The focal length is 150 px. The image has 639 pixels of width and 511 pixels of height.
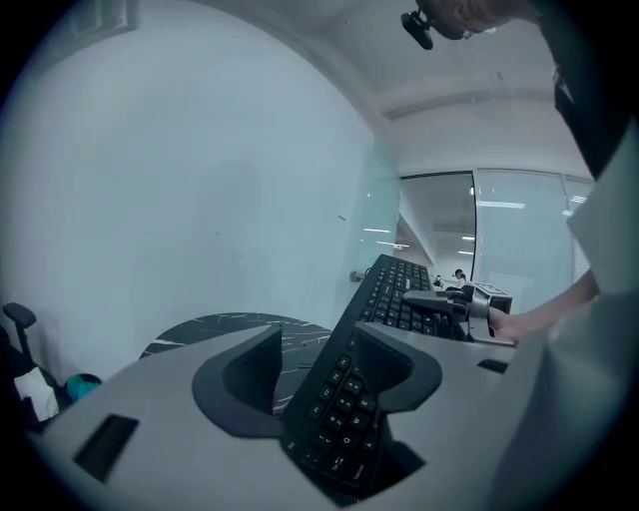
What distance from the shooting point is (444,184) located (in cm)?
154.5

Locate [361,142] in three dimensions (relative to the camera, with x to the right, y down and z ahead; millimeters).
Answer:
(413, -1070, 1231)

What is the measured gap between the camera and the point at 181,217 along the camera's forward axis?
1.592 feet

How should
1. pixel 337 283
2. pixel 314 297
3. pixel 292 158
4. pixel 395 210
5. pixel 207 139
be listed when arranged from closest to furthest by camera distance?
pixel 207 139
pixel 292 158
pixel 314 297
pixel 337 283
pixel 395 210

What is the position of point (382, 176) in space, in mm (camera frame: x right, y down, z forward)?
(727, -879, 1534)

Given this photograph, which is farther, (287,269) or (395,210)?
(395,210)

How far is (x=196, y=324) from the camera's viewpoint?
465 millimetres

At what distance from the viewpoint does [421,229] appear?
11.255ft

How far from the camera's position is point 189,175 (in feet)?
1.565

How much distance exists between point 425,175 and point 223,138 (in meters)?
2.107

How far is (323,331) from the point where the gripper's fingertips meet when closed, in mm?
709

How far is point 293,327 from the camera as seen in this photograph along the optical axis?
0.698 metres

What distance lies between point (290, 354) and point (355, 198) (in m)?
1.205

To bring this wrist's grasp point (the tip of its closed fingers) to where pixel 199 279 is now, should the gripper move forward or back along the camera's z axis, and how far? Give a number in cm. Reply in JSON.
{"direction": "forward", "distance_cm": 44.7}

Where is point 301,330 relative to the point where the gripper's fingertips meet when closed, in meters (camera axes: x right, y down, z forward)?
(-0.095, 0.327, 0.578)

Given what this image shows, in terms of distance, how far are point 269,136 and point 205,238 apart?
62.6 centimetres

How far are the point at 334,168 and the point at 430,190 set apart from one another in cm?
173.0

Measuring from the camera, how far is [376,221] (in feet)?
4.904

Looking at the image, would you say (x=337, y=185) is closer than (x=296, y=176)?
No

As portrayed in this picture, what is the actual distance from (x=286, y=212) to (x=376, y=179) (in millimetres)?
1153

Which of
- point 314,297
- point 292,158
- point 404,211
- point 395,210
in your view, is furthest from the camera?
point 404,211

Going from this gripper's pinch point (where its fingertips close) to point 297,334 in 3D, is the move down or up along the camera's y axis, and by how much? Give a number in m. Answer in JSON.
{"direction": "down", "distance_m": 0.322}

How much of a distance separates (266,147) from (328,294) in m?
1.051

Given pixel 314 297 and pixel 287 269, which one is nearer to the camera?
pixel 287 269

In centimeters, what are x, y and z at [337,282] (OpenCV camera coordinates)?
(15.2, 23.7, 118.1)

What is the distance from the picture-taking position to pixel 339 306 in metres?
1.233

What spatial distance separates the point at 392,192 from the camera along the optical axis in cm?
172.9
